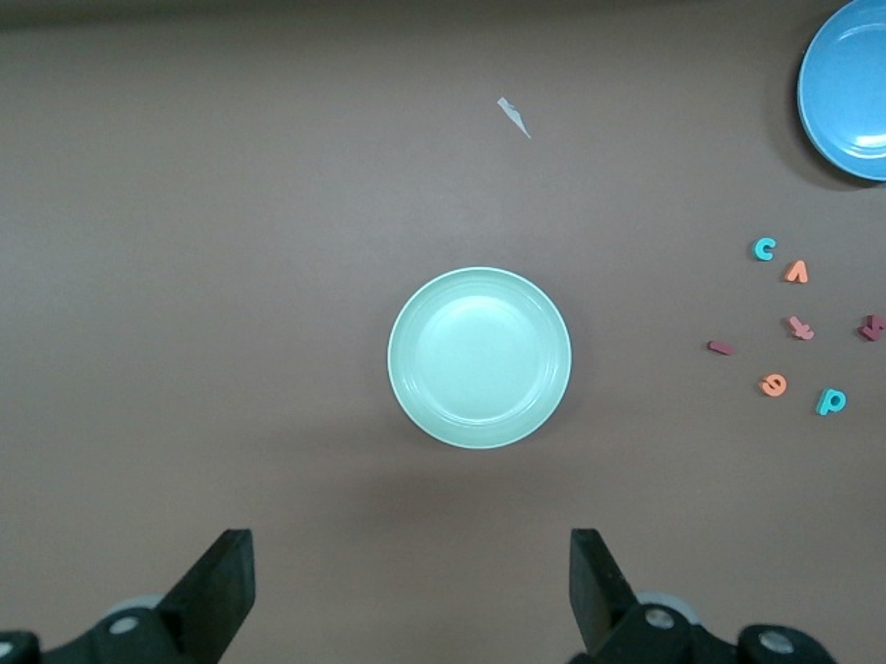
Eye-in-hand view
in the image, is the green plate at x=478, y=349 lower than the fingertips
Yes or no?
no
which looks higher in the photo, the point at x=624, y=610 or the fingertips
the fingertips
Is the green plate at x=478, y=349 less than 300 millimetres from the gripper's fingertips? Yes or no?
no
